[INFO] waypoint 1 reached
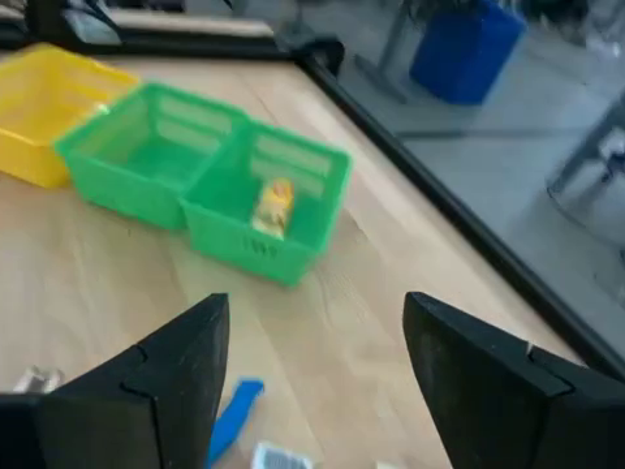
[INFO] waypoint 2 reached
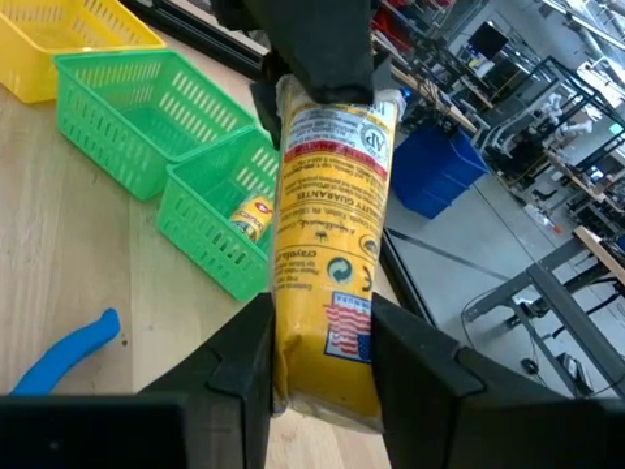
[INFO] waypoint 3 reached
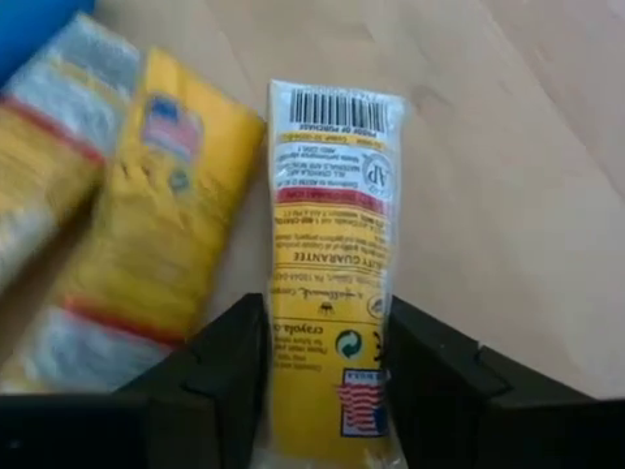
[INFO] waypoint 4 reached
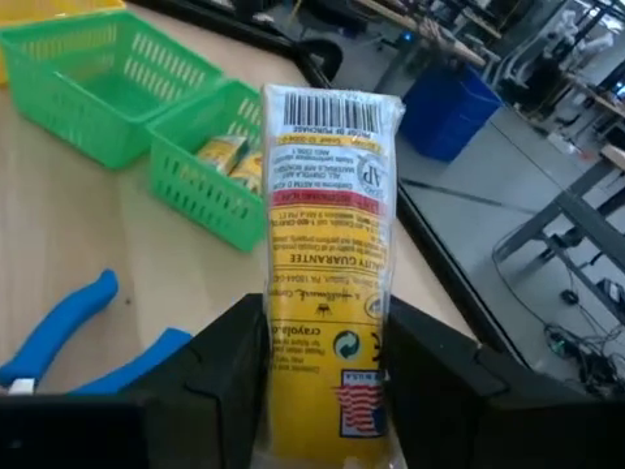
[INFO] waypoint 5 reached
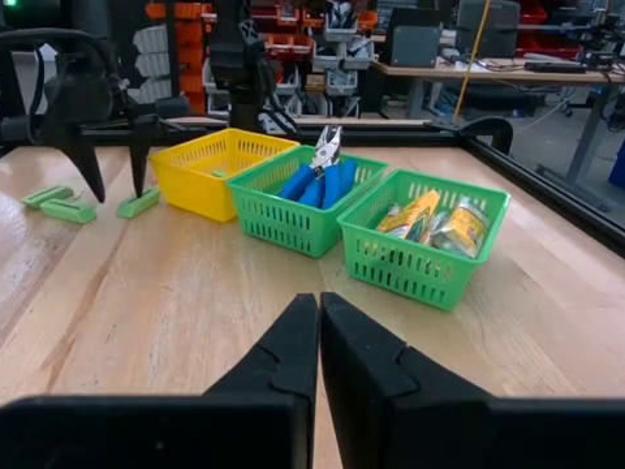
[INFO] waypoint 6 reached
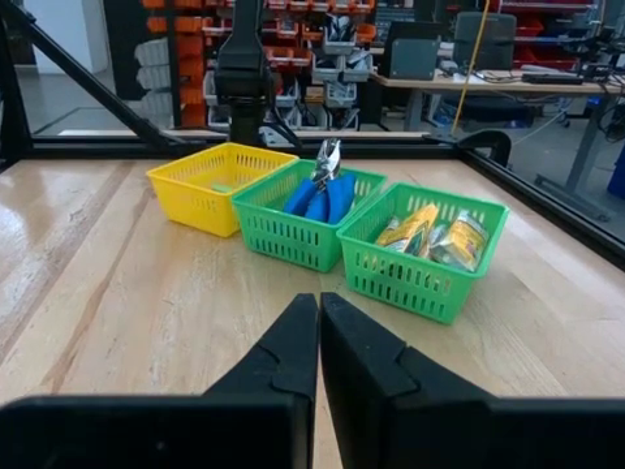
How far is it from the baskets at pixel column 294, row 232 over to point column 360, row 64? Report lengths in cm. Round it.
about 192 cm

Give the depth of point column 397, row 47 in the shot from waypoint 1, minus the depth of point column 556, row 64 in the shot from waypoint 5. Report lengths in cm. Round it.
65 cm

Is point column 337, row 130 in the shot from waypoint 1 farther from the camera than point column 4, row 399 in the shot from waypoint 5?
yep

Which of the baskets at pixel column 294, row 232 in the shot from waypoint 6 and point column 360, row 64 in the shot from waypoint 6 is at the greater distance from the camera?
point column 360, row 64 in the shot from waypoint 6

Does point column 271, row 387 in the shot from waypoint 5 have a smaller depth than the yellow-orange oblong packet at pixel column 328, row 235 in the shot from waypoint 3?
yep

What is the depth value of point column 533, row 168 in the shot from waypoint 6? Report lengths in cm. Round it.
about 324 cm

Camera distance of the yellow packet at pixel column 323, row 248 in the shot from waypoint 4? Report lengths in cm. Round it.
about 9 cm

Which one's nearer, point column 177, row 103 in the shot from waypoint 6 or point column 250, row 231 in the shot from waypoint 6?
point column 250, row 231 in the shot from waypoint 6

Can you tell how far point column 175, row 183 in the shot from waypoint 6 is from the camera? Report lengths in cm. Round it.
about 43 cm

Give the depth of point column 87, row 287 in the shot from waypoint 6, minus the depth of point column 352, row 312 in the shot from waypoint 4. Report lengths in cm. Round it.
26 cm

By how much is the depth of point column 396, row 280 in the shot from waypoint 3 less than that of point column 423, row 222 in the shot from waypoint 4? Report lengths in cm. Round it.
36 cm

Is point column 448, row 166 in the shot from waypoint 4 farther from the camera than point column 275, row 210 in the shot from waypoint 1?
yep

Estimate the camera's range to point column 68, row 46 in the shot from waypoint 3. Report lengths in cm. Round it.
about 10 cm

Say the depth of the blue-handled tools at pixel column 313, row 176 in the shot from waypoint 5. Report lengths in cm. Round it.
about 42 cm

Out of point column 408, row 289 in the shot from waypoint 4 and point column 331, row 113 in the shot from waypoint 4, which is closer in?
point column 331, row 113 in the shot from waypoint 4

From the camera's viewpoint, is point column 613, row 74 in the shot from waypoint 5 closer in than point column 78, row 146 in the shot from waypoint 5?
nope

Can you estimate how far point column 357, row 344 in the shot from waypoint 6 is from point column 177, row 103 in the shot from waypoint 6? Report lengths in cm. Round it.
about 281 cm

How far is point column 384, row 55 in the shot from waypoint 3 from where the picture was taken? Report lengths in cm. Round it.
about 14 cm

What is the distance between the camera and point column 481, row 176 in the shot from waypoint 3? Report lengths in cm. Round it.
about 13 cm

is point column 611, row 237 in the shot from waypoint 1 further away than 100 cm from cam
yep

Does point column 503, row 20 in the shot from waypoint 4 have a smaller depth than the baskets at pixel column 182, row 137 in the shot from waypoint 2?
nope

